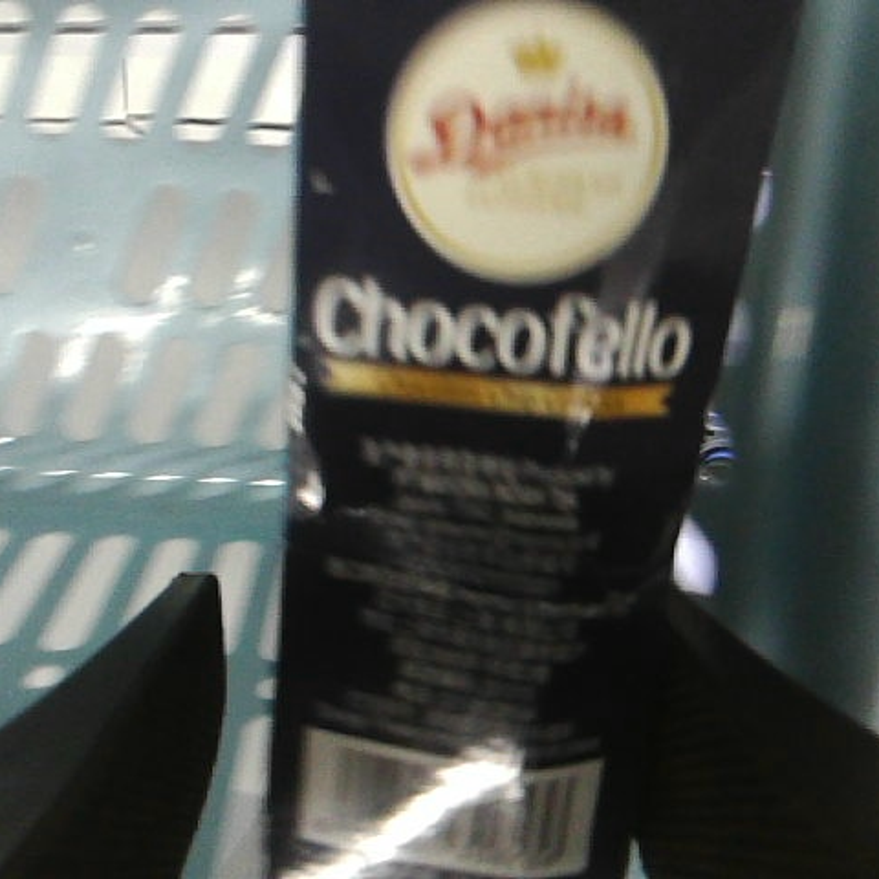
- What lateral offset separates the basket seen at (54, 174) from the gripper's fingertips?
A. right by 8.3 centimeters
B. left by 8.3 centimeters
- B
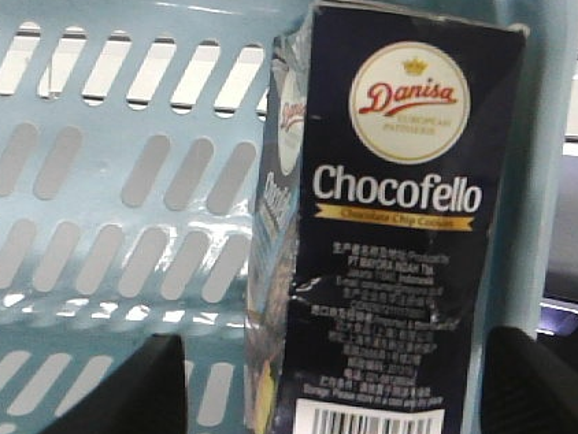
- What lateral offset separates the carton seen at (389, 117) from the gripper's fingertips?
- right by 1.1 centimeters
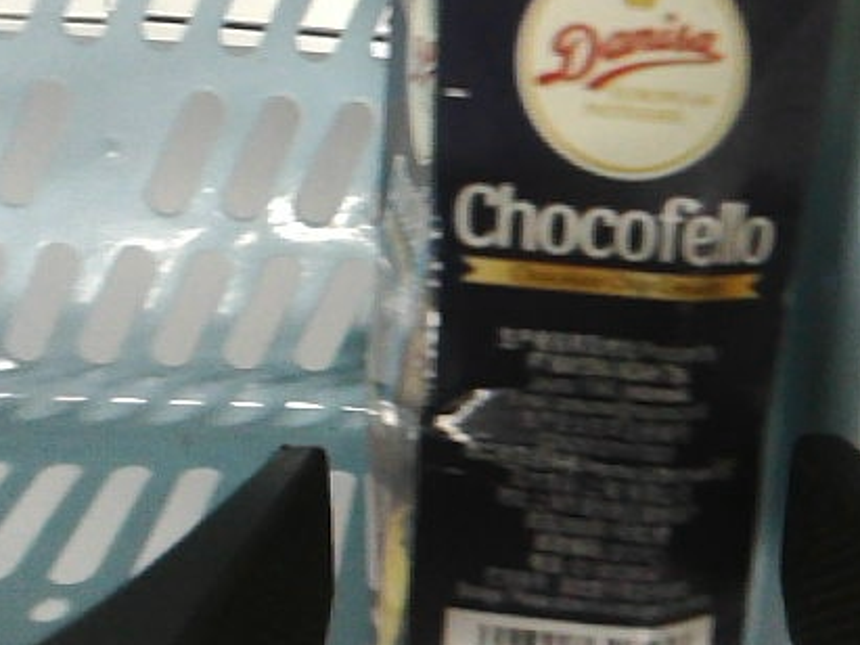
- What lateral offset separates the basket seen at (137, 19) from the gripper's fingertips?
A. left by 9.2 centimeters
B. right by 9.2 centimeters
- A
